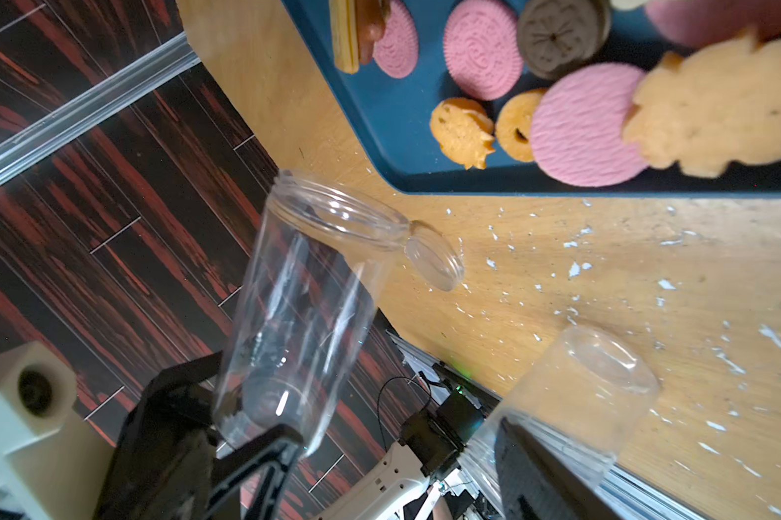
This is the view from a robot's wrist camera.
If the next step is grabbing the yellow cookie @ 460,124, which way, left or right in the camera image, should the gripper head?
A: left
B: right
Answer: B
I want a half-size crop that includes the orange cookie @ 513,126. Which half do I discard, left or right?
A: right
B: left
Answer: B
